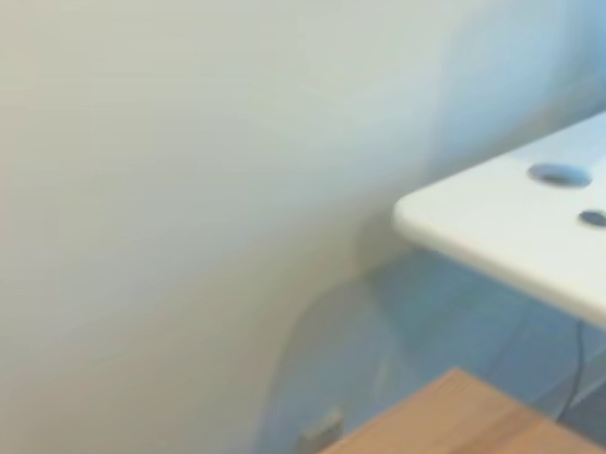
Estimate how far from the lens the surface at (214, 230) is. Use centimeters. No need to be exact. around 82 cm
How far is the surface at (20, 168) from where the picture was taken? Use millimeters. around 647 mm
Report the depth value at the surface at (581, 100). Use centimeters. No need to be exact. around 121 cm
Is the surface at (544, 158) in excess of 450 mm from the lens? yes
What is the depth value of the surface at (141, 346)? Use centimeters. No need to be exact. around 81 cm
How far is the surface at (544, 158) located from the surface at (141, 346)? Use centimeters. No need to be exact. around 47 cm
